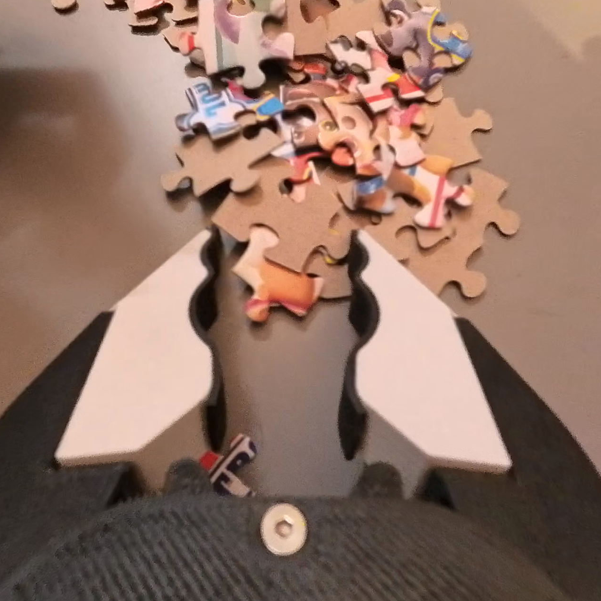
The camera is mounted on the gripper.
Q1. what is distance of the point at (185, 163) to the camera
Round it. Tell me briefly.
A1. 6 inches from the camera.

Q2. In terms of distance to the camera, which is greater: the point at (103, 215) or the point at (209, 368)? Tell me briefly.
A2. the point at (103, 215)

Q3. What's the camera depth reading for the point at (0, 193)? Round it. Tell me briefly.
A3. I'd say 6 inches.

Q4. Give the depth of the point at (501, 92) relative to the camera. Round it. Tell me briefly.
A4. That's 7 inches.

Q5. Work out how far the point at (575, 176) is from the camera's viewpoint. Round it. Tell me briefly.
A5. I'd say 7 inches.

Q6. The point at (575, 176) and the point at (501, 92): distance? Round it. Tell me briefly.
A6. The distance is about 2 inches.

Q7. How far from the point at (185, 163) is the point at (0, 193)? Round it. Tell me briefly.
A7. Looks like 3 inches.

